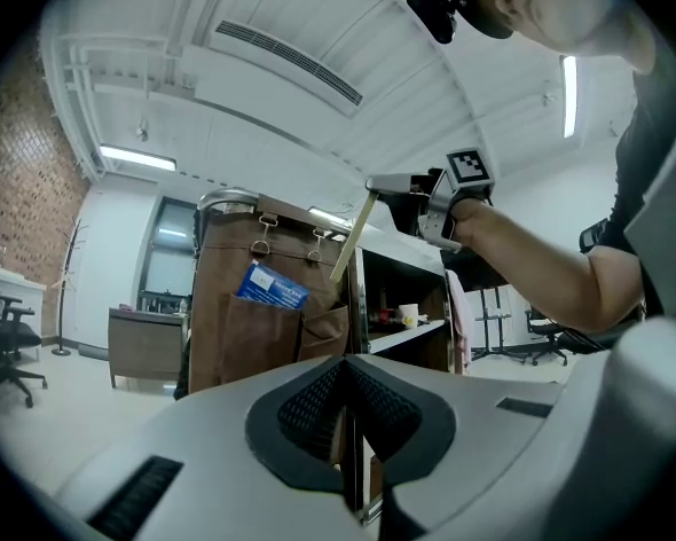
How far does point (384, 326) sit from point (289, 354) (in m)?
0.474

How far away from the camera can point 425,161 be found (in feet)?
7.472

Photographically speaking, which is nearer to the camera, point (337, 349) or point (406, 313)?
point (337, 349)

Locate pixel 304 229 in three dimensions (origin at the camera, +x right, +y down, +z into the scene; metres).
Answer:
(-0.067, -0.080, 0.332)

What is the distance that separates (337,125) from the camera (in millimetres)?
1489

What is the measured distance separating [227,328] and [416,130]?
2.759m

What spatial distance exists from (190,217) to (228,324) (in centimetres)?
337.4

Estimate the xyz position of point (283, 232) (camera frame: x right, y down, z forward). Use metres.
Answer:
(-0.102, -0.072, 0.313)

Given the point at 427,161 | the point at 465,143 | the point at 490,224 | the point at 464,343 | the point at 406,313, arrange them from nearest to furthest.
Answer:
1. the point at 490,224
2. the point at 406,313
3. the point at 464,343
4. the point at 465,143
5. the point at 427,161

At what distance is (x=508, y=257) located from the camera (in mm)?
181

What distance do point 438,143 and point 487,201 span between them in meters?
2.693

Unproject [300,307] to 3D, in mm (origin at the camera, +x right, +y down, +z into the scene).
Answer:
(-55, 55, 249)

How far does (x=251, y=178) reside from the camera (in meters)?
2.460

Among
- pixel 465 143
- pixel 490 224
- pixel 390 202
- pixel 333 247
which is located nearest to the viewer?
pixel 490 224

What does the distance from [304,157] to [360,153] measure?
82.6 centimetres

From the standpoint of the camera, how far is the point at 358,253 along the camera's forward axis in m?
0.399

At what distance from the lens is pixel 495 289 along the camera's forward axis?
2028 millimetres

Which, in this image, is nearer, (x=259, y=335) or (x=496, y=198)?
(x=259, y=335)

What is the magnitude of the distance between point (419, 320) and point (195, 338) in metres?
0.795

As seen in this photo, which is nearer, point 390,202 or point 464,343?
point 390,202

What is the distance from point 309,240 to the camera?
0.345 m

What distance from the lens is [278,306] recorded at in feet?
0.773

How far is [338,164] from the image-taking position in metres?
2.344
